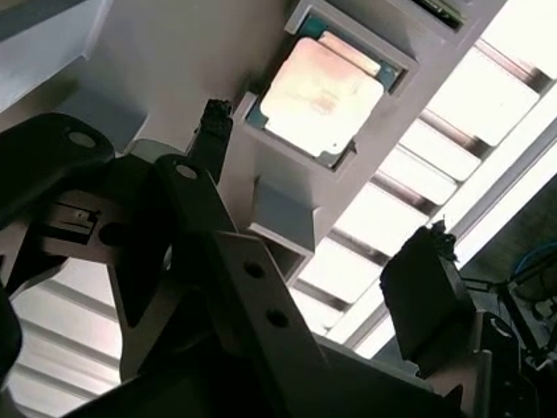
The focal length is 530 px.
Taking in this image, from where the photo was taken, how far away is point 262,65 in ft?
0.772

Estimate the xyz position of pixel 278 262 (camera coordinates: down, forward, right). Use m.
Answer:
(0.027, 0.261, 0.000)

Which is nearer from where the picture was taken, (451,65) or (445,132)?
(451,65)

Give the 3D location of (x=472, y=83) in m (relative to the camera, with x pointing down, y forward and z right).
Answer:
(-0.058, 0.244, 0.090)

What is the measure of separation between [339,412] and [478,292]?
1.306m

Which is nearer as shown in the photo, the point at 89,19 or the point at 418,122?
the point at 89,19

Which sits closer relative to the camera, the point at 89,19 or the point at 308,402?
the point at 308,402

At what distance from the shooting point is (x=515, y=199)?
10.81 inches

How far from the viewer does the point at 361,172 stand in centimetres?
26.1

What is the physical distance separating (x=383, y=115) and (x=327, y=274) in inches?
3.99

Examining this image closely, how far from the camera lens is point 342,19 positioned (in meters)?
0.213

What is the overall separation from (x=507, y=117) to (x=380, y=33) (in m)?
0.077

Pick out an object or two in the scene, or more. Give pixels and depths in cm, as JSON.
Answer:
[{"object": "cpu", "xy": [324, 94], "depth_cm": 22.6}]

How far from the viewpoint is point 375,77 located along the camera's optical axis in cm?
22.5

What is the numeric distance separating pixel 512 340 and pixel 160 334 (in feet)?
0.244

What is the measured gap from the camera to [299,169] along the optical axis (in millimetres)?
260

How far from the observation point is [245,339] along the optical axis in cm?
7.4

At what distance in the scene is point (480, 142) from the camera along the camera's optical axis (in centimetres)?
26.2
